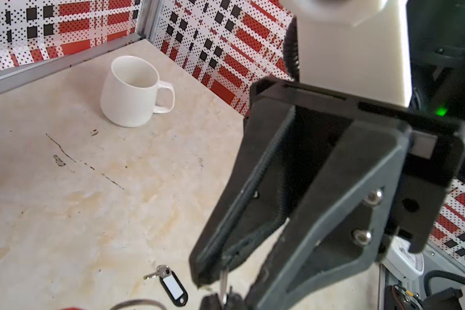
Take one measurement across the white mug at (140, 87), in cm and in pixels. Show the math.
Real size ≈ 11.2 cm
Endpoints: (126, 126), (150, 64)
Apparent size = √((150 - 126)² + (126 - 64)²) = 66 px
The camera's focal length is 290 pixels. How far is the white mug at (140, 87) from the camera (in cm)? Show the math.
Distance = focal length · real size / apparent size = 290 · 11.2 / 66 = 49.2 cm
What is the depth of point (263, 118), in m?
0.134
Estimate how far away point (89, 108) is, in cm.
51.8
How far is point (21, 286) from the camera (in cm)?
32.4
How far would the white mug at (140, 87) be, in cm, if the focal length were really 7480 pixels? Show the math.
Distance = focal length · real size / apparent size = 7480 · 11.2 / 66 = 1269.3 cm
